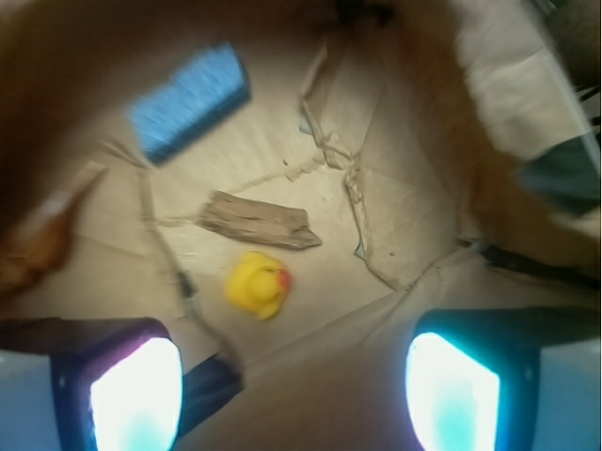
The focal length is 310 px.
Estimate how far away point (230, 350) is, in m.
0.171
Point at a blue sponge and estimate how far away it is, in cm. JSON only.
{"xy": [188, 101], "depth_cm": 15.9}
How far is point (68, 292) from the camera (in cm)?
16.7
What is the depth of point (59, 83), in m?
0.152
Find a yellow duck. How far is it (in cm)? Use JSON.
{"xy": [258, 285], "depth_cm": 15.3}
